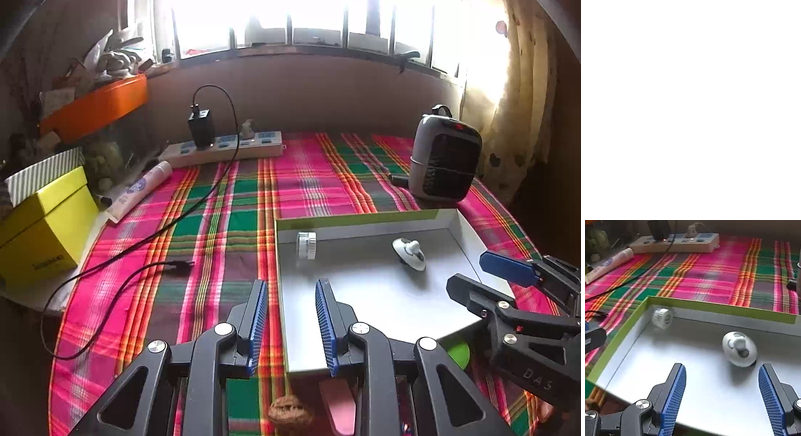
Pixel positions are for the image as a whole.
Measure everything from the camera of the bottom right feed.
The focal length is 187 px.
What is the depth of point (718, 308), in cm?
23.3
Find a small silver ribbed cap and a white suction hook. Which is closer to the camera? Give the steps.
Small silver ribbed cap: pixel (662, 317), depth ≈ 23.6 cm
White suction hook: pixel (739, 349), depth ≈ 19.5 cm
Compare the depths: 19.5 < 23.6
Answer: white suction hook
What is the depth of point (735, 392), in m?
0.182
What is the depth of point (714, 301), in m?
0.289
